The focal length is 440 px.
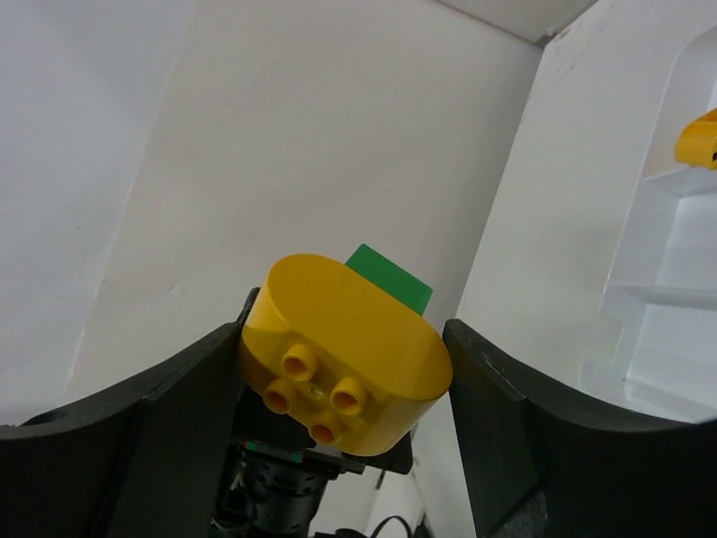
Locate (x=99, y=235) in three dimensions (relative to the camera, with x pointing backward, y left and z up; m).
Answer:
(-0.726, 0.433, 0.060)

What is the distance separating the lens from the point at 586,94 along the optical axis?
1.674 feet

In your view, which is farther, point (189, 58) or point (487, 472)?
point (189, 58)

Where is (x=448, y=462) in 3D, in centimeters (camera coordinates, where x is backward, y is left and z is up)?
(-55.6, -11.1, -24.0)

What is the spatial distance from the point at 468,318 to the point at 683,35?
39.8 centimetres

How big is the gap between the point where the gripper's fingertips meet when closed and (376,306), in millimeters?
22

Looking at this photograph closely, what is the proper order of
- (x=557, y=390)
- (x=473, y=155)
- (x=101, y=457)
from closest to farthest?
(x=101, y=457), (x=557, y=390), (x=473, y=155)

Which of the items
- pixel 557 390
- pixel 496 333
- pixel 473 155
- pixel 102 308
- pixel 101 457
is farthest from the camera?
pixel 473 155

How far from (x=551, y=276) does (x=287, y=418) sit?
0.340m

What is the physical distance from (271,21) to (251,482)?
68.6cm

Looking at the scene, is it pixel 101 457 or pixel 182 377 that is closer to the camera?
pixel 101 457

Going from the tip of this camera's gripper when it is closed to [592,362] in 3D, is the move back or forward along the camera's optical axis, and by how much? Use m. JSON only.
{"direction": "forward", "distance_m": 0.165}

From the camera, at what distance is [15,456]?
0.160ft

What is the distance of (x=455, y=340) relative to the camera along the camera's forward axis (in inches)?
4.94

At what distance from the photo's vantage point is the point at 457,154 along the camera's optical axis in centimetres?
75.9

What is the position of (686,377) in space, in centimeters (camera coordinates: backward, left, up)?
(-26.9, -20.0, -6.5)

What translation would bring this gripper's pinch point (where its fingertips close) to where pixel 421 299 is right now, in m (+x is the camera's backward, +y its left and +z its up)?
(-0.003, -0.026, 0.010)

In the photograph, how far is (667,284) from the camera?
30.6 centimetres

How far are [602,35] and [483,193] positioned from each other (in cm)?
29.7

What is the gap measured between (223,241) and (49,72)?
39.6 cm

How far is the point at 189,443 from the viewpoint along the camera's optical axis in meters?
0.096

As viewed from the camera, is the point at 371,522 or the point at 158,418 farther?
the point at 371,522

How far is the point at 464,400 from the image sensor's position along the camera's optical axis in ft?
0.379

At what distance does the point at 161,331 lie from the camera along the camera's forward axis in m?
0.705

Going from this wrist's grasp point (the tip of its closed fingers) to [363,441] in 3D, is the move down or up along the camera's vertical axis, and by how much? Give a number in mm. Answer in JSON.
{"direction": "down", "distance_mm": 27}

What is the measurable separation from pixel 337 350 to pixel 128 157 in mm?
751

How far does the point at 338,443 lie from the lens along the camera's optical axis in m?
0.123
